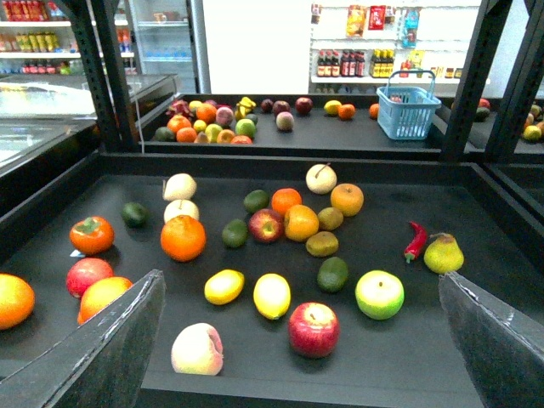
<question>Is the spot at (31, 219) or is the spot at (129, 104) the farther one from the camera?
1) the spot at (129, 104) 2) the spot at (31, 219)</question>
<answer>1</answer>
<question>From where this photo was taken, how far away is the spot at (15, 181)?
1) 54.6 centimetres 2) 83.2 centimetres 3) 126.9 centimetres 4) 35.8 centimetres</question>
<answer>2</answer>
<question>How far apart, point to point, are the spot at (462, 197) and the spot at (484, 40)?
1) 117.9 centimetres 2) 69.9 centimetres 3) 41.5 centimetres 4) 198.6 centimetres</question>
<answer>3</answer>
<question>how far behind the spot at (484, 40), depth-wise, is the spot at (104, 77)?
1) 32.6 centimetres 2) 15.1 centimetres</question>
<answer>2</answer>
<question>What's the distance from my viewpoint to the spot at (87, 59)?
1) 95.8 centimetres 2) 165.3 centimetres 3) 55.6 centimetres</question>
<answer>1</answer>
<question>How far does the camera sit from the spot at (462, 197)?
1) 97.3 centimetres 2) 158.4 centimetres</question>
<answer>1</answer>
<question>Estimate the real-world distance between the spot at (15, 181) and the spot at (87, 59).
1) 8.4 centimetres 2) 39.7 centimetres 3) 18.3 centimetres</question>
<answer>2</answer>
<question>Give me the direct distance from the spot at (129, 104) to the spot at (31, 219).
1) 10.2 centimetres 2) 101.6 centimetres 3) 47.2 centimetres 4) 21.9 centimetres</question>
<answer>3</answer>
